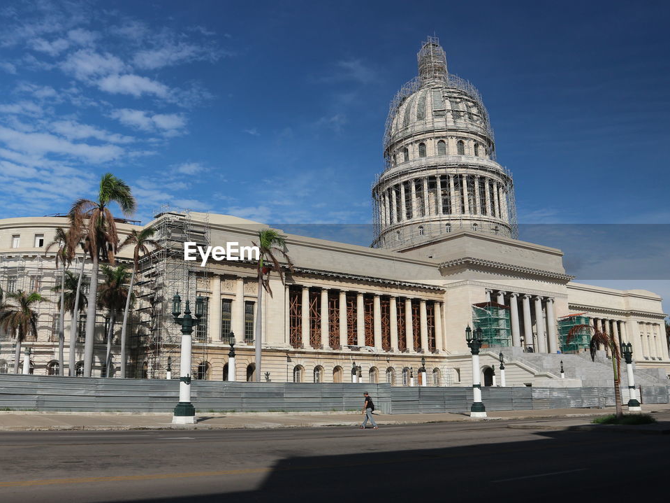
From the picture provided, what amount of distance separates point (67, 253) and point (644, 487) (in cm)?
4326

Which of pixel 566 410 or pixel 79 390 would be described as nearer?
pixel 79 390

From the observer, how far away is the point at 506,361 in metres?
66.7

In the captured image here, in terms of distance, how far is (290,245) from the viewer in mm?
68156

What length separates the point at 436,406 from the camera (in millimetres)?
40047

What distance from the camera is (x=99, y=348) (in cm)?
6216

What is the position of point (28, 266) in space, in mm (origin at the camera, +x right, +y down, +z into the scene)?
(-30708, 1550, 63125)

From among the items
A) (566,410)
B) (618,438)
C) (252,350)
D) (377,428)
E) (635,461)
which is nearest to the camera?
(635,461)

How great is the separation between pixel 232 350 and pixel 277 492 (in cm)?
3861

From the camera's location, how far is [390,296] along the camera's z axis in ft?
245

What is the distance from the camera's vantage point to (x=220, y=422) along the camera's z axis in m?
28.5

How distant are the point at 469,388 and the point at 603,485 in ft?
105

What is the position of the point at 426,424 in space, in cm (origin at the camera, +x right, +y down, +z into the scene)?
(423, 805, 3026)

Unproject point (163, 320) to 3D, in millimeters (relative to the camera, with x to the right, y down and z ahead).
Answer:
(-15815, 6400, 58889)

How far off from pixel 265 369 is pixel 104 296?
16.4 meters

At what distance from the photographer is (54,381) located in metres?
29.9

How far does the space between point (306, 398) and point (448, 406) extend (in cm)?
966

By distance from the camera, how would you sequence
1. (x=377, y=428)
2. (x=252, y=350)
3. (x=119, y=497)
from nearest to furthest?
(x=119, y=497) → (x=377, y=428) → (x=252, y=350)

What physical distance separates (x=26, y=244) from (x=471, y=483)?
6296cm

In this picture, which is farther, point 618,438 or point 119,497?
point 618,438

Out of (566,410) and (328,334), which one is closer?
(566,410)

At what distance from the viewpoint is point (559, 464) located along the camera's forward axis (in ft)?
44.8

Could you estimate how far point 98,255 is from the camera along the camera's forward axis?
41506 millimetres
